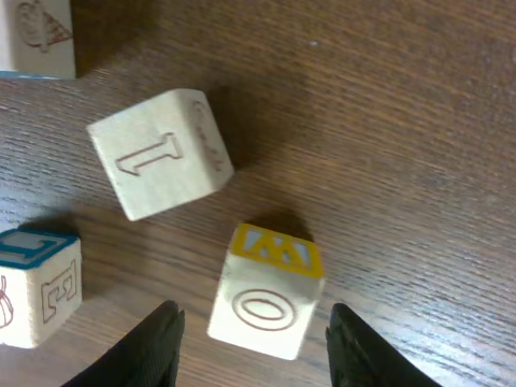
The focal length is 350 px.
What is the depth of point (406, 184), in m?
0.123
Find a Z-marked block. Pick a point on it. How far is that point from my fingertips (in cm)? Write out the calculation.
Where the fingertips would meet: at (252, 320), depth ≈ 9.5 cm
Z-marked block: at (15, 273), depth ≈ 11.1 cm
Forward = object depth - fingertip depth = 11.1 - 9.5 = 1.6 cm
Right of the fingertips ≈ -7.6 cm
Down from the fingertips ≈ -0.9 cm
Distance = sqrt(forward^2 + right^2 + down^2) = sqrt(1.6^2 + (-7.6)^2 + (-0.9)^2) = 7.8 cm
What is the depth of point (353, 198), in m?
0.126
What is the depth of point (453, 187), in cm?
12.2
